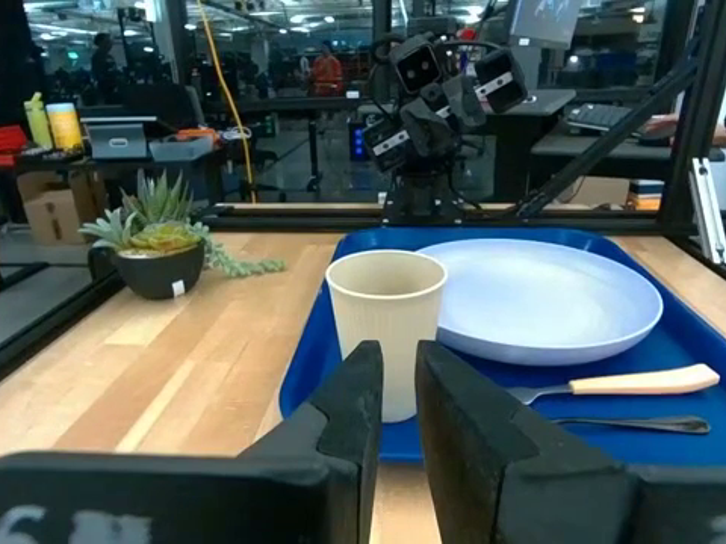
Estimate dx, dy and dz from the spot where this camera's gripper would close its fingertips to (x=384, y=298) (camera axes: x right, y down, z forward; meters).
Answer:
(0.006, -0.004, 0.196)

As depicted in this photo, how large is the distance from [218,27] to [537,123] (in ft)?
10.391

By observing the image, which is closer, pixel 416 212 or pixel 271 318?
pixel 271 318

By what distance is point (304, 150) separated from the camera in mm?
3877

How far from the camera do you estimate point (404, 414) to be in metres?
0.355

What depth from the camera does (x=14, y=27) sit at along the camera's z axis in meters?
3.168

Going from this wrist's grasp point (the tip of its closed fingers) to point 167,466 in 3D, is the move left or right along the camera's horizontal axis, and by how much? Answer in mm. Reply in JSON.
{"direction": "left", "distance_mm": 21}

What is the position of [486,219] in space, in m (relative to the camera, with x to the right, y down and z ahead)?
(0.180, -0.076, 0.724)

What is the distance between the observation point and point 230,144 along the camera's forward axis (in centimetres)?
240.1

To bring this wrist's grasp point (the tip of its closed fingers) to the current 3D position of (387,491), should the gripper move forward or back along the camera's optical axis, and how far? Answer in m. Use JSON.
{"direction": "forward", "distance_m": 0.190}

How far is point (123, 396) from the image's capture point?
1.274ft

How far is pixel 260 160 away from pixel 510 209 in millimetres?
3423

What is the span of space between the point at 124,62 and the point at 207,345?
3768mm

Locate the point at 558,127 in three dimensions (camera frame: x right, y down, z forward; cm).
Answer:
(48.0, -35.4, 121.3)

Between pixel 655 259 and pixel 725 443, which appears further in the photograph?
pixel 655 259

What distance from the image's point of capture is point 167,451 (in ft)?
1.091

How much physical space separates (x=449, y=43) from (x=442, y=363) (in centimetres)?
54.9

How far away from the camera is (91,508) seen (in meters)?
0.035

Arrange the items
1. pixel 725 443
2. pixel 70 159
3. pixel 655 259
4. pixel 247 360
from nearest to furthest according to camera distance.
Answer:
pixel 725 443 < pixel 247 360 < pixel 655 259 < pixel 70 159

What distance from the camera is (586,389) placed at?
0.368 m

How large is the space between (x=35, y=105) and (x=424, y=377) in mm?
2876

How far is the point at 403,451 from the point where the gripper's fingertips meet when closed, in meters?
0.243

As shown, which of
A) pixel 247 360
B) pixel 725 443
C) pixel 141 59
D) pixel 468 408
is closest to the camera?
pixel 468 408

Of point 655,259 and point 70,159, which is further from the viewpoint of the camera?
point 70,159

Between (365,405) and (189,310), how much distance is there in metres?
0.497

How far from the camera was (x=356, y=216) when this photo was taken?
794 mm

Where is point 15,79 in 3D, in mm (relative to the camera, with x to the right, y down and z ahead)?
(-2286, -1270, 3145)
